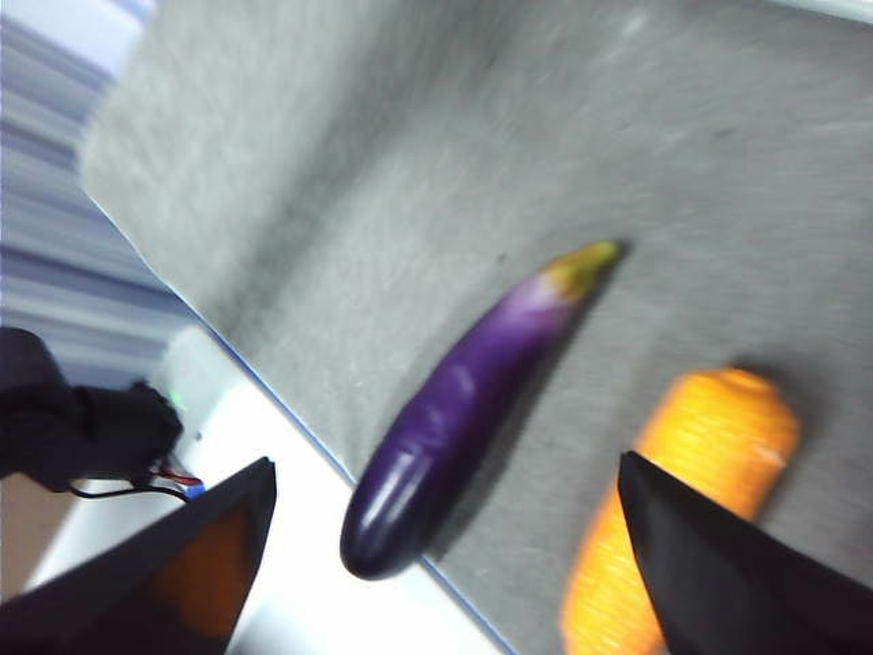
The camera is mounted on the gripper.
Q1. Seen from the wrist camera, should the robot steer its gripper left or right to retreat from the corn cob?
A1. Left

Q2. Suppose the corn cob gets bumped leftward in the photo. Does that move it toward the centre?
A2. Yes

